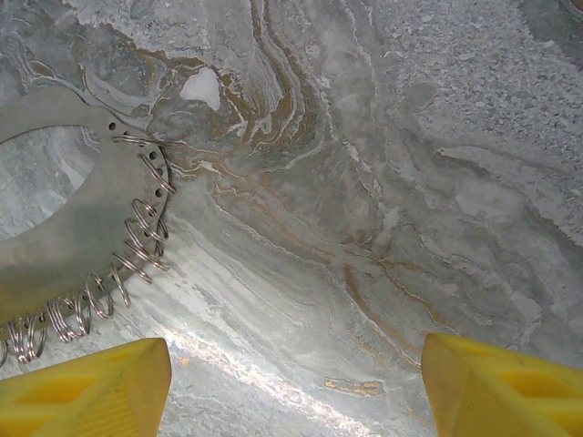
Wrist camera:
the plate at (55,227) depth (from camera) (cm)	18.1
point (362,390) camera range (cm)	14.6
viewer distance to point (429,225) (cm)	14.3
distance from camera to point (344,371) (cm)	14.8
